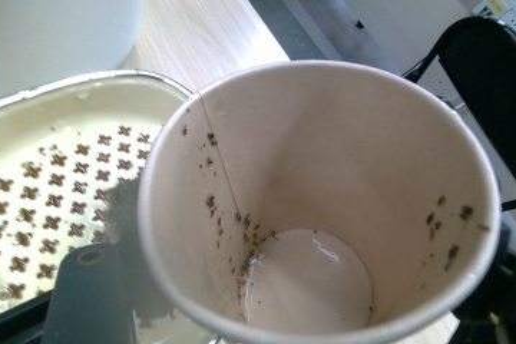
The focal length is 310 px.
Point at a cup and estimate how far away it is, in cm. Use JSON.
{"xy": [367, 165], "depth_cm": 11.7}
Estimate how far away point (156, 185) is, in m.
0.074
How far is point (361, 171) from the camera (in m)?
0.122
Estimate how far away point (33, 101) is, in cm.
14.7
